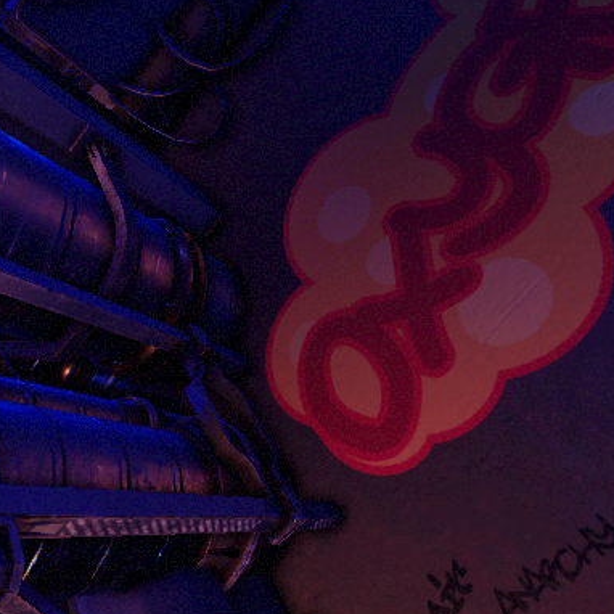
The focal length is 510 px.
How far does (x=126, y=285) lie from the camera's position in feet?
16.6

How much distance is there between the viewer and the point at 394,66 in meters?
6.58

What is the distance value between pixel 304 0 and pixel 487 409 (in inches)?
257

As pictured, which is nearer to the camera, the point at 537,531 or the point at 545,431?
the point at 537,531

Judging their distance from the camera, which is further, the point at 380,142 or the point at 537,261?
the point at 380,142

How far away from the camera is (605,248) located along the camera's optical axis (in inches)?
173

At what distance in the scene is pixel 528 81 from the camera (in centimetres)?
544

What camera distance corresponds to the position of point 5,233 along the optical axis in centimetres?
447

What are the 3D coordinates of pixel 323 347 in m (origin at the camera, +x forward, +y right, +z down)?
(5.74, 0.21, 0.49)

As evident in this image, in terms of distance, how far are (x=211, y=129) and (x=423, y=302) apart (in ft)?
15.8

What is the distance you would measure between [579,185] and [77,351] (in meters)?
5.23

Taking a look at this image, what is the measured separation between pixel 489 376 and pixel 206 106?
20.7 ft

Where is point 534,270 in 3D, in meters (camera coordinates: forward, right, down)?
(4.68, 2.11, -0.31)

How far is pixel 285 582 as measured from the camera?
16.3 ft

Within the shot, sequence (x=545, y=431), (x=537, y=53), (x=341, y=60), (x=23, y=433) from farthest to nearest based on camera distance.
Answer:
(x=341, y=60), (x=537, y=53), (x=545, y=431), (x=23, y=433)

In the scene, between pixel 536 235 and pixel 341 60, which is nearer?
pixel 536 235

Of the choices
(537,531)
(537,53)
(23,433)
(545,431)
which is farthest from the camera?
(537,53)

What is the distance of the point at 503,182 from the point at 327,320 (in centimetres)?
231

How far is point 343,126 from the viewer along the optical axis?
674 centimetres

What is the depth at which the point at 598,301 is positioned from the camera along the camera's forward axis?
14.0 feet

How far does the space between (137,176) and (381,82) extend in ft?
10.3

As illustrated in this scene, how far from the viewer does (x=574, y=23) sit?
17.6 feet

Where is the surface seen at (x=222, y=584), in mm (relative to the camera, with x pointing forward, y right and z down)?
(4291, -733, 2448)
